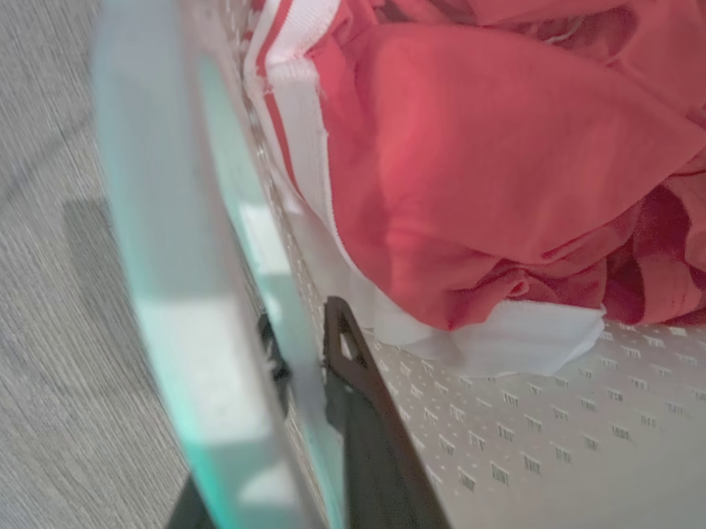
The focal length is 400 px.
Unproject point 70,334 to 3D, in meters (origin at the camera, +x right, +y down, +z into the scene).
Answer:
(-0.172, 0.043, 0.227)

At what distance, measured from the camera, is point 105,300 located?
226mm

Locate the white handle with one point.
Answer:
[168, 223]

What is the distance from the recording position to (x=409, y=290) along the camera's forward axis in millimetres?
148

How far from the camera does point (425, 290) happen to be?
0.151m

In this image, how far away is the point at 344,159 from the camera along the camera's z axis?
0.119 meters

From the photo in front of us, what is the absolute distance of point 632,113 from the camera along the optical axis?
129 mm

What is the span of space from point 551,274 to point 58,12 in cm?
26.5

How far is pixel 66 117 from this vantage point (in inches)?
7.72

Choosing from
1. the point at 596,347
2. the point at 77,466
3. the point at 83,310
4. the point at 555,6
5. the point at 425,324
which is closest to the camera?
the point at 555,6

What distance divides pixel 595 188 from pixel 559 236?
19 millimetres

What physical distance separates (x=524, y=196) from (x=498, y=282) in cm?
3.7

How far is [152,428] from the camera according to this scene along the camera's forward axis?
0.253m

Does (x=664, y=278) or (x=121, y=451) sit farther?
(x=121, y=451)

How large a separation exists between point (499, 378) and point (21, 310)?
266 mm

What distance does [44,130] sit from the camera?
0.195 m

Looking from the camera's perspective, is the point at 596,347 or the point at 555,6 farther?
the point at 596,347

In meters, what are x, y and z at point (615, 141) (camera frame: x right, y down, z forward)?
(0.085, -0.040, 0.133)
